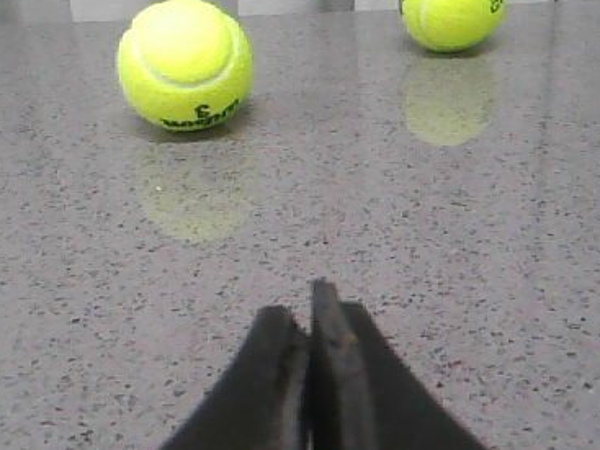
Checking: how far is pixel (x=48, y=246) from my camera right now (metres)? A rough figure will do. About 0.32 m
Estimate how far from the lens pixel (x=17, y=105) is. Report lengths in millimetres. About 481 mm
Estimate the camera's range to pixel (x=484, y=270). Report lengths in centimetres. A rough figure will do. About 29 cm
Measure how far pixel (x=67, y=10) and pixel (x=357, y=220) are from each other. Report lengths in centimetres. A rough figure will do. About 43 cm
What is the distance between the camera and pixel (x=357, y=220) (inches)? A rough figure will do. About 13 in
